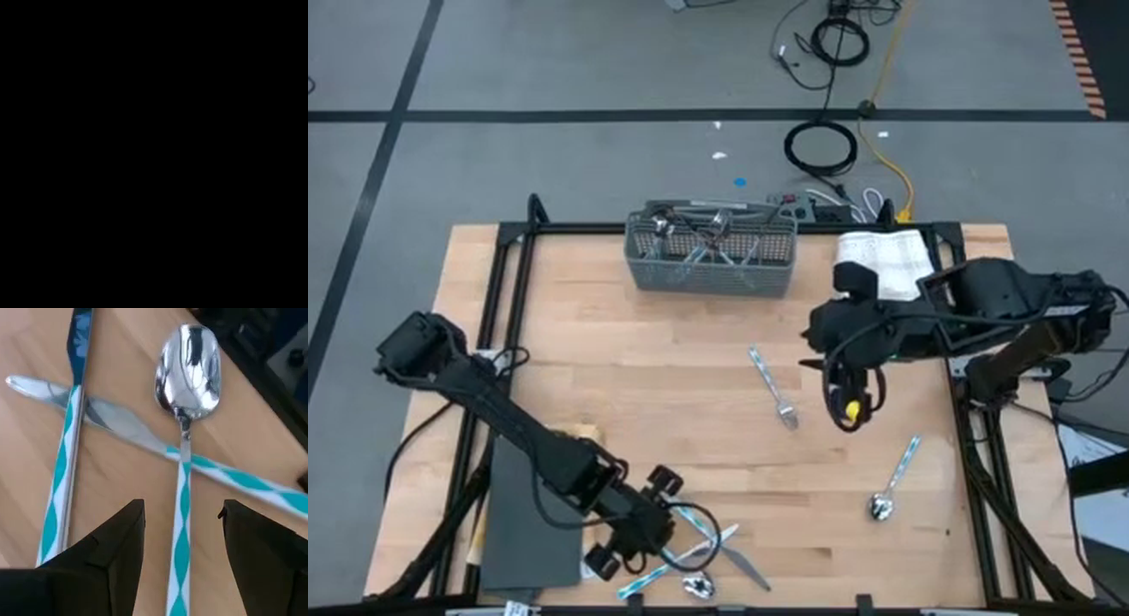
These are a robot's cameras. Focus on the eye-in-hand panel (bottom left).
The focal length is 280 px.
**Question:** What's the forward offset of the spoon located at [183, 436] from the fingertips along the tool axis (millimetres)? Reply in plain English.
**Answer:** Along the tool axis, the spoon located at [183, 436] sits beyond the tool tip by 69 millimetres.

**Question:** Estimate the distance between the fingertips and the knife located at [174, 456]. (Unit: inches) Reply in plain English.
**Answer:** The gap between the jaw tips and the knife located at [174, 456] is about 2.5 inches.

